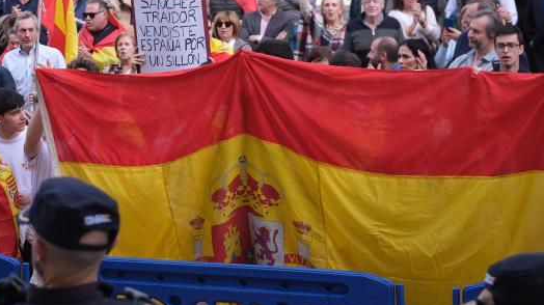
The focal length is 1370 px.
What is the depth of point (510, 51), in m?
8.688
